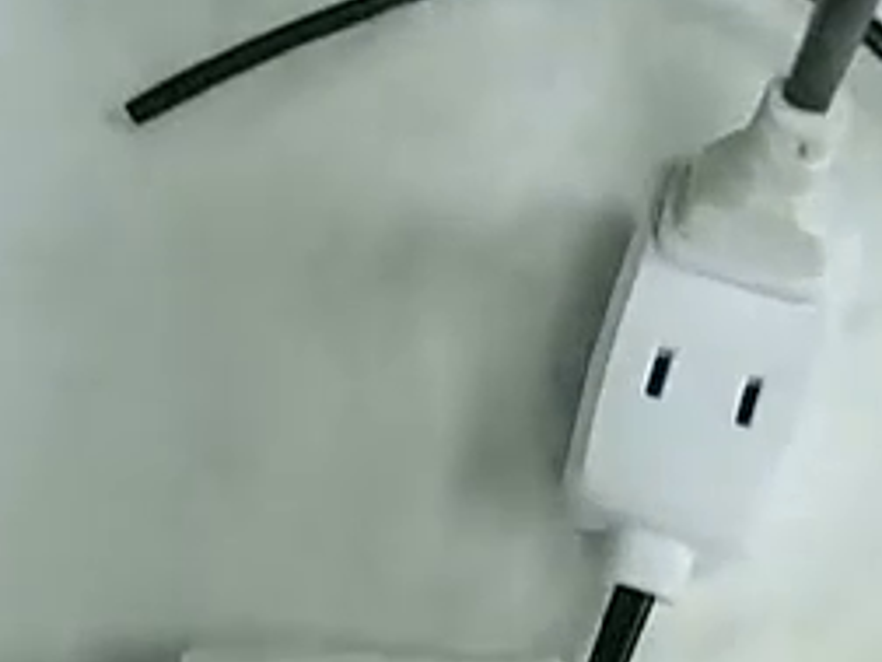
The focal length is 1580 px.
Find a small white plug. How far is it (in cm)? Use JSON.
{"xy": [712, 338], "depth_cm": 20.4}
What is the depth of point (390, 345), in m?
0.221
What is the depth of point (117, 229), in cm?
22.4
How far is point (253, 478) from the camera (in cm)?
21.3
